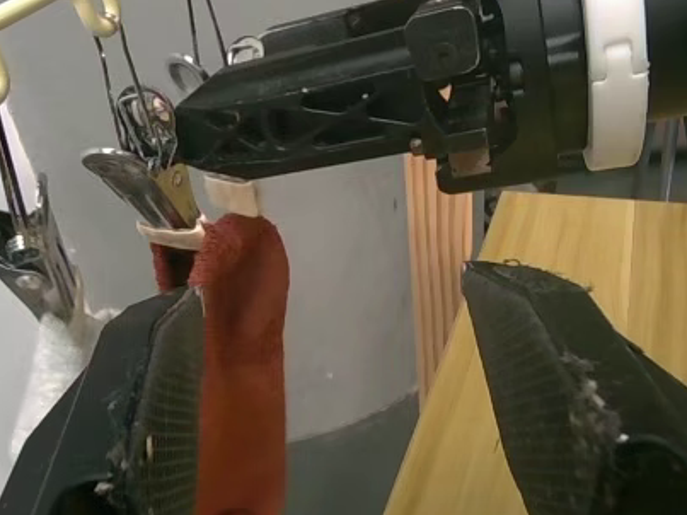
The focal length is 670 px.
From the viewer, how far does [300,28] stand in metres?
0.170

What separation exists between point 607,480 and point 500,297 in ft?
0.102

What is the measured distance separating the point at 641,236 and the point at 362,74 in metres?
0.396

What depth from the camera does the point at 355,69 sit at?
14.1cm

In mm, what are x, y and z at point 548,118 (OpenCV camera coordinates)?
(44, -30, 147)

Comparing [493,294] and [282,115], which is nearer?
[493,294]

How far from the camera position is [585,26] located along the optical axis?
135mm

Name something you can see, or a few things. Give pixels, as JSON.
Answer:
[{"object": "hanging rust-red sock", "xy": [237, 365]}]

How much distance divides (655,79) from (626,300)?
1.021ft

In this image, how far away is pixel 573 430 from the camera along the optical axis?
7.2cm

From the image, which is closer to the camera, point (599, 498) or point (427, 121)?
point (599, 498)

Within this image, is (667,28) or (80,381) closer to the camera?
(80,381)

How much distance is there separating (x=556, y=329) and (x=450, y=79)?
7.6 cm

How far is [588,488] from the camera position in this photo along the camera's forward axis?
0.070m

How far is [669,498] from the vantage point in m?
0.066

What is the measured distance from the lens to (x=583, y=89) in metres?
0.143

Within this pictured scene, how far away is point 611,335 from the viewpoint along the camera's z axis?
79mm

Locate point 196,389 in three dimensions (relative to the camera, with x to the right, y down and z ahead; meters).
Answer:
(-0.021, 0.019, 0.094)
